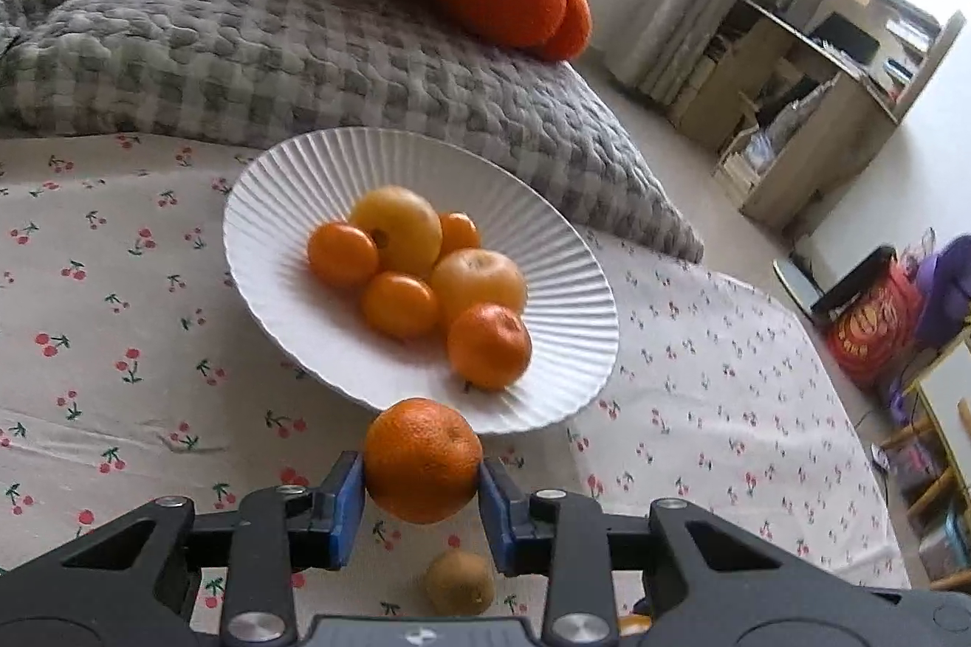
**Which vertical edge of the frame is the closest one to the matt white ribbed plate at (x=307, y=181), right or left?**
left

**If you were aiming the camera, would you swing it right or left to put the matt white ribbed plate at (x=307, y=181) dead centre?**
left

